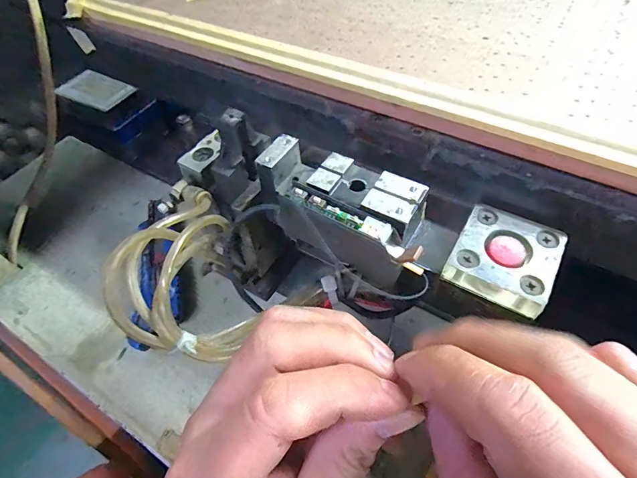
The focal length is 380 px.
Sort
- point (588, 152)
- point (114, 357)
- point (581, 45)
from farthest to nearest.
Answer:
1. point (114, 357)
2. point (581, 45)
3. point (588, 152)

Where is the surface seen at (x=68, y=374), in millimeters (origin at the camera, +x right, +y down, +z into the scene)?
(-194, 105, 293)

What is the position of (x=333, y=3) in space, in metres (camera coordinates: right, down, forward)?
(0.010, -0.154, 0.247)

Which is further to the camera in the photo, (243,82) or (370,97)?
(243,82)

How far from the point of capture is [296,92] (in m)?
0.209

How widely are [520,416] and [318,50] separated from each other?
194 mm

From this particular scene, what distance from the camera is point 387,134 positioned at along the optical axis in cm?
19.3

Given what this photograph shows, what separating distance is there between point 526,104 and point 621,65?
0.207ft

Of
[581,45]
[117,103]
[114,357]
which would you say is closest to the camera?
[581,45]

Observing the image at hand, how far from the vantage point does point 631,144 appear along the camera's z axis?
15.2cm

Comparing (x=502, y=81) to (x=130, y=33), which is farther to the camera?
(x=130, y=33)

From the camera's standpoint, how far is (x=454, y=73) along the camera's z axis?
189mm

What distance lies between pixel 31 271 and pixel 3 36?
321mm

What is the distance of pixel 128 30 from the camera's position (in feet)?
0.832

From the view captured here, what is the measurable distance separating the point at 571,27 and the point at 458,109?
10.7cm

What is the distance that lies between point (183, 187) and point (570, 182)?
0.607ft

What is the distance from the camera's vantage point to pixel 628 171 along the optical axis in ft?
0.491

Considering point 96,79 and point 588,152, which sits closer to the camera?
point 588,152

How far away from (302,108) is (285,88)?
15 mm

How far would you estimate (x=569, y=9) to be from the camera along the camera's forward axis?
0.745 feet

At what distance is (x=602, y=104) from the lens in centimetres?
16.9

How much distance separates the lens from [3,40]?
18.29 inches

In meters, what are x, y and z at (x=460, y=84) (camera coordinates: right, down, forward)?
(0.068, -0.074, 0.182)
